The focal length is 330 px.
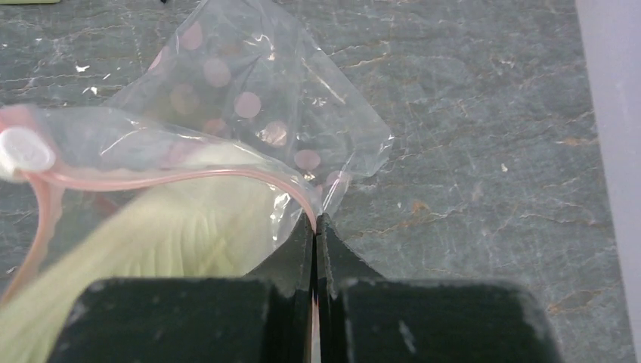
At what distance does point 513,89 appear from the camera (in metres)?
0.412

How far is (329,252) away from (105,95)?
0.991 feet

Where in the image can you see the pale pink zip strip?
(175,177)

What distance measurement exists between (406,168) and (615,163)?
0.978ft

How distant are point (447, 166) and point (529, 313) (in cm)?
35.0

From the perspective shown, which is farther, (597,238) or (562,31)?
(562,31)

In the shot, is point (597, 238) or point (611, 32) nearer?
point (597, 238)

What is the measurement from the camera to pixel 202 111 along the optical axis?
30.1 centimetres

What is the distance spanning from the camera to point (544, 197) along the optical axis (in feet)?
1.239

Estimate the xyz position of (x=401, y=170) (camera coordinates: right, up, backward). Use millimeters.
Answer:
(87, 13, -346)

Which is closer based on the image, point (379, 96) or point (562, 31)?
point (379, 96)

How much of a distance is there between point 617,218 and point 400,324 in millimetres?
510

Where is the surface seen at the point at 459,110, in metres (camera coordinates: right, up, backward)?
(0.165, 0.085, -0.383)

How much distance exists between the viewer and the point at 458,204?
35.0 cm

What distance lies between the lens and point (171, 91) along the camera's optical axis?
300 millimetres

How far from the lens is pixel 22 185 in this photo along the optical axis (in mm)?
266

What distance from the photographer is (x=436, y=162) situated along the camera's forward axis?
35.8cm

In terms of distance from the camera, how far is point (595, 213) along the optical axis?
388 mm
